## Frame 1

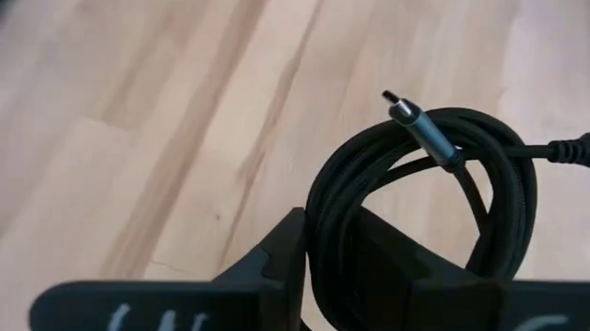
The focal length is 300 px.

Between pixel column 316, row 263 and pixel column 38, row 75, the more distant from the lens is pixel column 38, row 75.
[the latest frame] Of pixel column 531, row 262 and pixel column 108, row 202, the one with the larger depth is pixel column 531, row 262.
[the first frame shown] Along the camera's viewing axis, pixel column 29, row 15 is two hundred thirty-one millimetres out.
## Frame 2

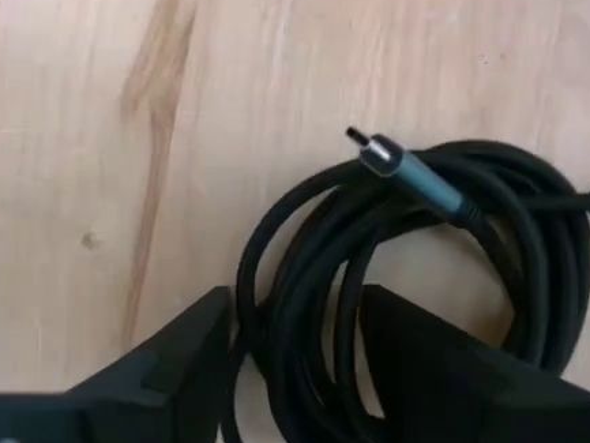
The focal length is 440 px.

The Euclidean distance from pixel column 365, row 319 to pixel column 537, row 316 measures thirty-six millimetres.
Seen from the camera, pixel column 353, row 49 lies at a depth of one hundred eleven millimetres.
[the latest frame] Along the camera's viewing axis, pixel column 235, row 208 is one hundred six millimetres out.
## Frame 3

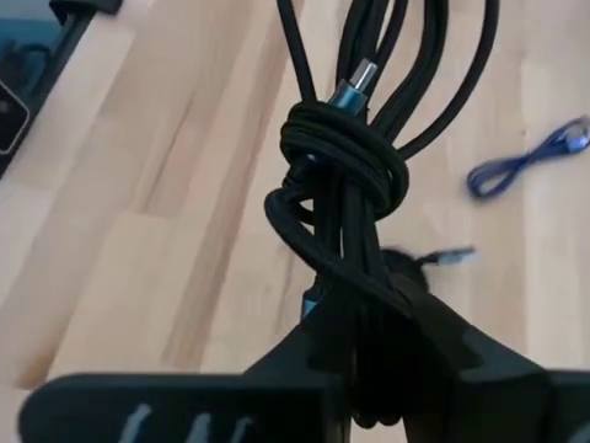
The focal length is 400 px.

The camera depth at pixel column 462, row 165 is three hundred thirty-nine millimetres.
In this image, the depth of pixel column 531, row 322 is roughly two hundred ninety millimetres.
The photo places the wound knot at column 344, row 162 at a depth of one hundred four millimetres.
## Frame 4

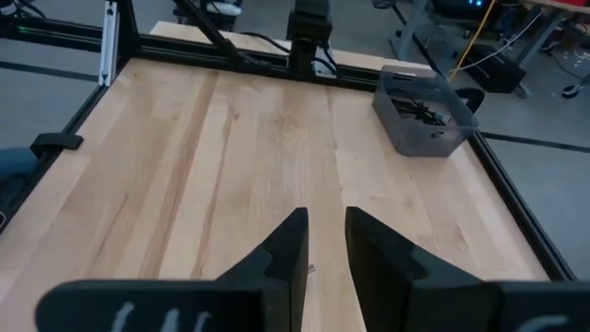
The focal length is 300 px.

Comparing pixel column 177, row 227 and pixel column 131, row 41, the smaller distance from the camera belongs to pixel column 177, row 227.
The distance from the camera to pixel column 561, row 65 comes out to three thousand three hundred forty-six millimetres.
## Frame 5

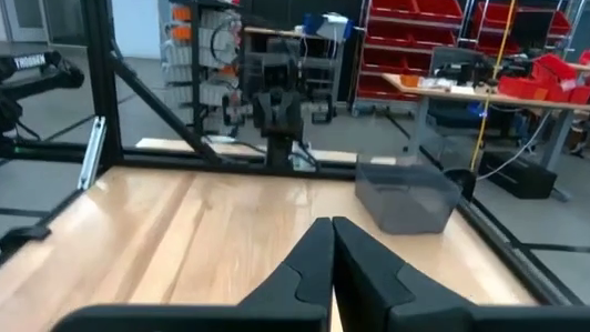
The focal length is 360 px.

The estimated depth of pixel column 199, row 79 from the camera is two thousand five hundred eighty-one millimetres.
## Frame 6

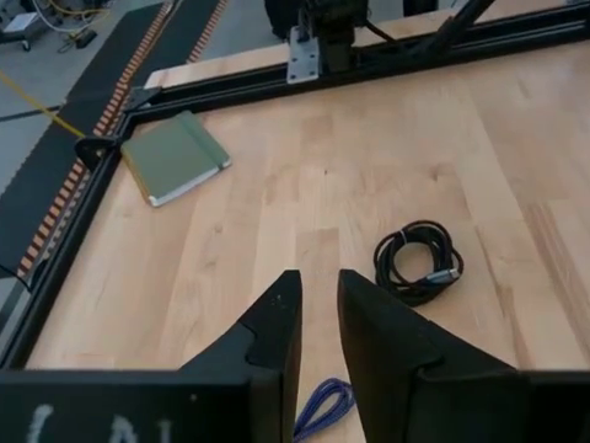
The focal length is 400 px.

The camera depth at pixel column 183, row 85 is seven hundred sixteen millimetres.
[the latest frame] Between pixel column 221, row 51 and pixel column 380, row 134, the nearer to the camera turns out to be pixel column 380, row 134.
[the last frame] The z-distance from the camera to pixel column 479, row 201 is four hundred thirty-three millimetres.
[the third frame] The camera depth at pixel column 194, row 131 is three hundred thirty-six millimetres.
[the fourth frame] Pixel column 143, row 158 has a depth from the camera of four hundred forty millimetres.
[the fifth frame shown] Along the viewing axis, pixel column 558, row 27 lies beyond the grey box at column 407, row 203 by three thousand three hundred thirty-nine millimetres.
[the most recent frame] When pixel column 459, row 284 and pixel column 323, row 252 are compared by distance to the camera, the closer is pixel column 459, row 284.
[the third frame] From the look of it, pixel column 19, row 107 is three hundred thirteen millimetres from the camera.
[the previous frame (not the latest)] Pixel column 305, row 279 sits sixty-seven millimetres from the camera.
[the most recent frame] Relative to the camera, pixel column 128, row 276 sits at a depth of four hundred seventy-seven millimetres.
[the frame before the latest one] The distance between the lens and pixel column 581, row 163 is three thousand five hundred forty-six millimetres.
